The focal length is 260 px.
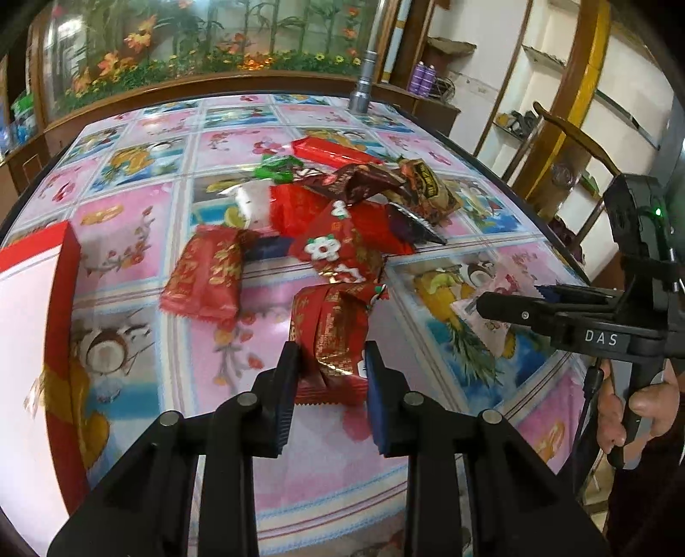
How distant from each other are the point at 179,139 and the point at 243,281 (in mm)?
289

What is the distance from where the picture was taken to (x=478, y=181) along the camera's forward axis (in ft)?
1.224

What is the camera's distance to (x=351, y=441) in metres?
0.114

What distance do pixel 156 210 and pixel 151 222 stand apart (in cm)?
1.7

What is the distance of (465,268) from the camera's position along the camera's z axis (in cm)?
21.6

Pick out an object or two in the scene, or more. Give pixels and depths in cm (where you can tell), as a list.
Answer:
- wooden chair [565,142]
- metal pole [364,86]: 45.8 cm
- flower panel [193,56]

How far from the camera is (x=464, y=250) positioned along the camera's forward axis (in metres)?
0.233

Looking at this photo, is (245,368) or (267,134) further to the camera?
(267,134)

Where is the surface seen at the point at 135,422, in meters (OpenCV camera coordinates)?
(-0.100, 0.073, 0.094)

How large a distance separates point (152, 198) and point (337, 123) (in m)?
0.339

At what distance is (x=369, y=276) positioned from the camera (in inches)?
6.22

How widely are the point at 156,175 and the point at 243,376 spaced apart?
0.246 meters

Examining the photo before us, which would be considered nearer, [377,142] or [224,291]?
[224,291]

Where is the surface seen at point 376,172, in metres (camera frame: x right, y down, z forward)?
(0.038, -0.089, 0.201)

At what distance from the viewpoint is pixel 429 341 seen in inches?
6.31

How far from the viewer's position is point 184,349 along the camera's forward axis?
0.128 m

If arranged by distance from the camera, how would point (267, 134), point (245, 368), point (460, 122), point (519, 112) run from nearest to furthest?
point (245, 368), point (267, 134), point (519, 112), point (460, 122)

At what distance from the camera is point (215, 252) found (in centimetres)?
15.0
